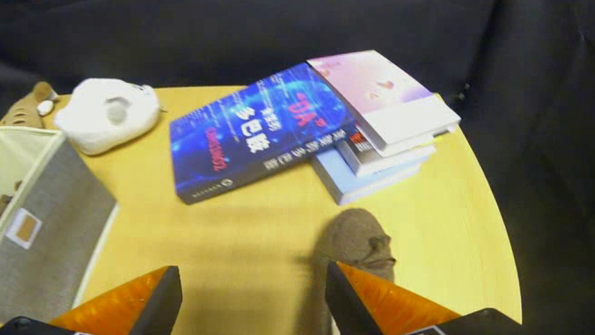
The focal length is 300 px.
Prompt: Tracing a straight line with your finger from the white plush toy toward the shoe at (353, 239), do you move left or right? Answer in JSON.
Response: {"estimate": "right"}

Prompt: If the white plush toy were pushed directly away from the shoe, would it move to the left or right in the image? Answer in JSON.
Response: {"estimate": "left"}

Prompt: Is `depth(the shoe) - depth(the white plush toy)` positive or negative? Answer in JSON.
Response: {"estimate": "negative"}

